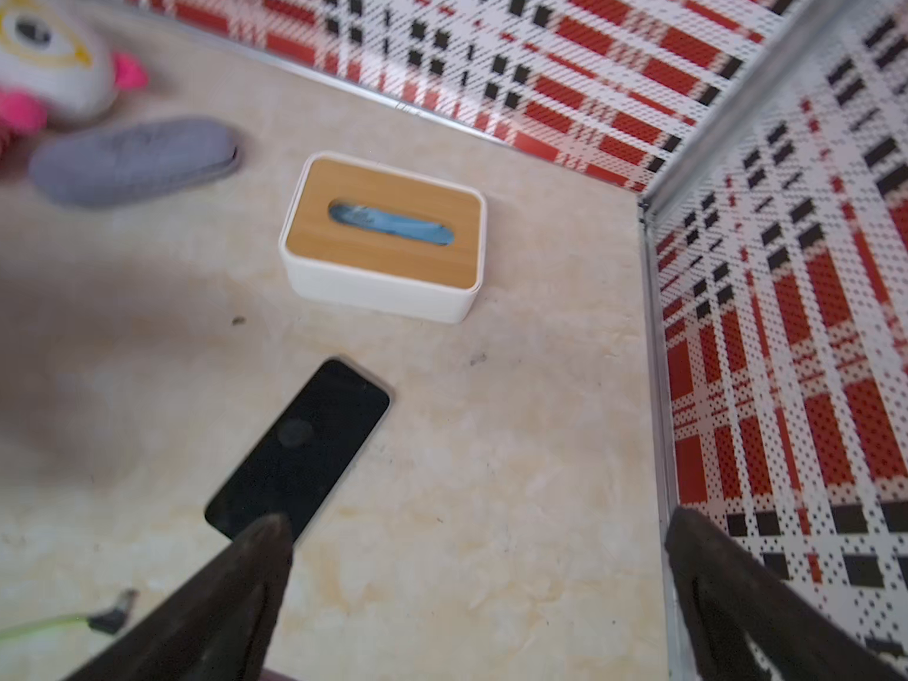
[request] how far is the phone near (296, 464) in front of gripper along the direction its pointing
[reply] Roughly 17.5 cm.
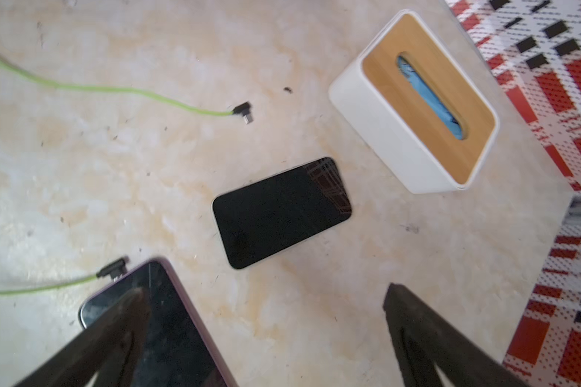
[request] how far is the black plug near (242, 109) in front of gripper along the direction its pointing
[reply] Roughly 21.2 cm.
